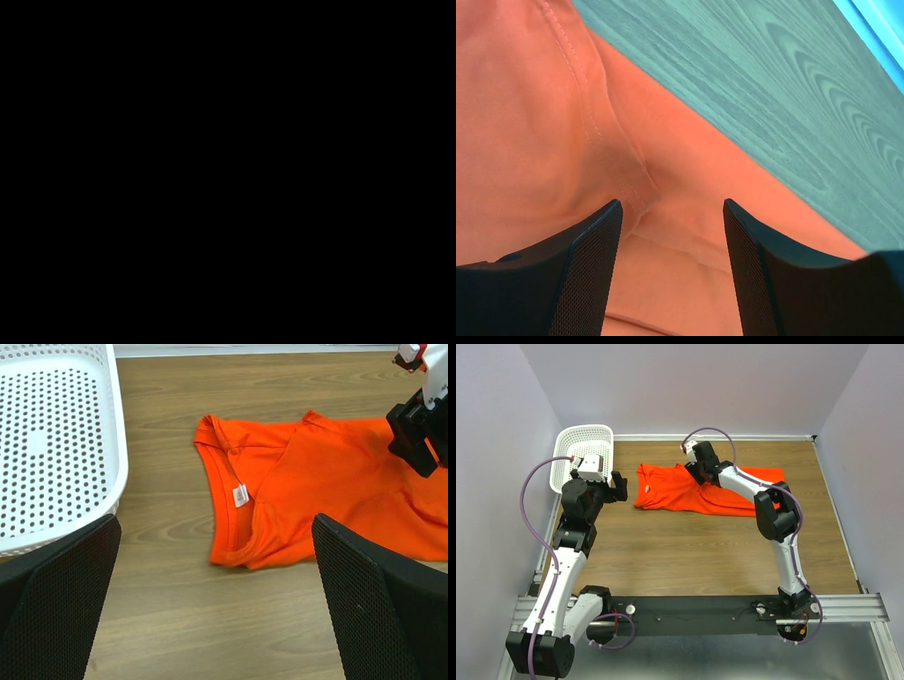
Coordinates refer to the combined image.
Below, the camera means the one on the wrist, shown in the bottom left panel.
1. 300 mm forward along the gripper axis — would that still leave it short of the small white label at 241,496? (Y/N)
N
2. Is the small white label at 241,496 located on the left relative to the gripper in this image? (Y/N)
N
